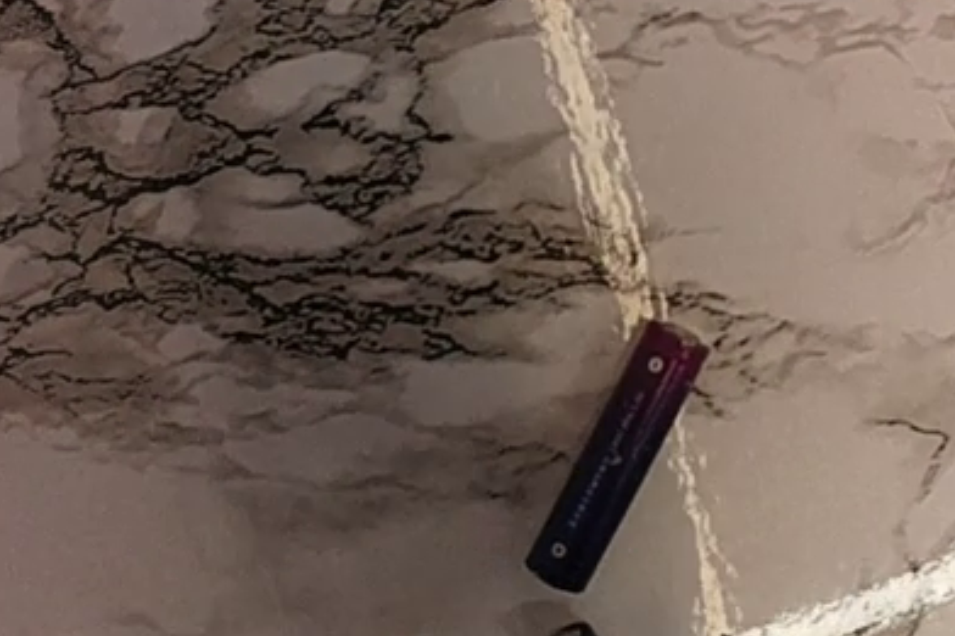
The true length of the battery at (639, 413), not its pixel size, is 4.3 cm.
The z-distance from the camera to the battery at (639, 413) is 11.8 cm.
